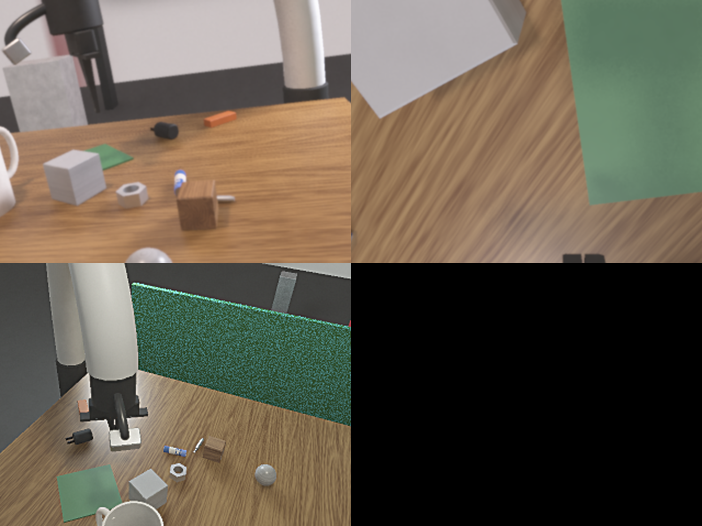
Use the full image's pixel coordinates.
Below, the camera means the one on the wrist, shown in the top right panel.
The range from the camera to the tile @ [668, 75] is 18.1 cm.
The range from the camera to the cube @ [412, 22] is 13.0 cm.
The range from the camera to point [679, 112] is 18.8 cm.
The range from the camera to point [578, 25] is 17.5 cm.
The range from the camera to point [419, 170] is 21.1 cm.
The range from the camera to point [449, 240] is 22.8 cm.
